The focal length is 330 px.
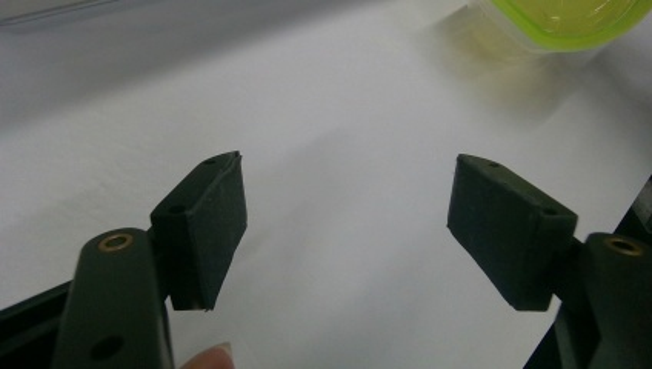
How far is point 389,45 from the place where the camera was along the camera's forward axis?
0.22 meters

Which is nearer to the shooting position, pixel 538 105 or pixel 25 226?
pixel 25 226

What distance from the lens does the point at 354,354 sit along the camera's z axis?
14.4 centimetres

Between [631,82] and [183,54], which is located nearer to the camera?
[183,54]

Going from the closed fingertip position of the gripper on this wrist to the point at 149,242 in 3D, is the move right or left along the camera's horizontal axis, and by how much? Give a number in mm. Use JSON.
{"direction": "left", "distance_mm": 44}

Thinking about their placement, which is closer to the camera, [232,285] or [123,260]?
[123,260]

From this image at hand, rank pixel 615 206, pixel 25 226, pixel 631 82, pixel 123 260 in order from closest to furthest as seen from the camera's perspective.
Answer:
pixel 123 260 → pixel 25 226 → pixel 615 206 → pixel 631 82

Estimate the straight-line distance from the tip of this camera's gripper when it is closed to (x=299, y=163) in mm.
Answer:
65

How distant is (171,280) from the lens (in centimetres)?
7.8

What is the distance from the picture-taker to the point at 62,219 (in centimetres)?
13.0

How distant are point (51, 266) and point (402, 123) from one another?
180 mm

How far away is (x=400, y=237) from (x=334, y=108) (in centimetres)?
8.0

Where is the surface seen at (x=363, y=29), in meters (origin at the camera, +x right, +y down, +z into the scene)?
(0.025, -0.103, 0.221)

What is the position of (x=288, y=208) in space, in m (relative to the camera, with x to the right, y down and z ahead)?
(-0.018, 0.011, 0.160)

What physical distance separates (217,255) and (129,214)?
0.240 ft

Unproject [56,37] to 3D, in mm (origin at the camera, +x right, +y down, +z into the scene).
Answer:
(-127, -69, 155)

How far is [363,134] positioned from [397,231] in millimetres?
57

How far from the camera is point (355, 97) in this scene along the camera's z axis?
0.649 ft

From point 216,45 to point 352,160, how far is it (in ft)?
0.32

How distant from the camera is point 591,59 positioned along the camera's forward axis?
0.30 m

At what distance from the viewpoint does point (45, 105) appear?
14.3 cm

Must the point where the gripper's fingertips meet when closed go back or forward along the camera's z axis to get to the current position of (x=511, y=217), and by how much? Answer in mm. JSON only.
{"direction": "back", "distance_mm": 26}

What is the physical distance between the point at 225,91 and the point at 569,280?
161 mm

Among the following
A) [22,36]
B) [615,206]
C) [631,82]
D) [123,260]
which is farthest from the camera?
[631,82]

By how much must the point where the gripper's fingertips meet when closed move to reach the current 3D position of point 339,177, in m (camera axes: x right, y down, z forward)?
(0.002, 0.001, 0.067)

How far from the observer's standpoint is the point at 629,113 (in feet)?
0.93

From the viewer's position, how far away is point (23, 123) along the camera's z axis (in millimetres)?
138
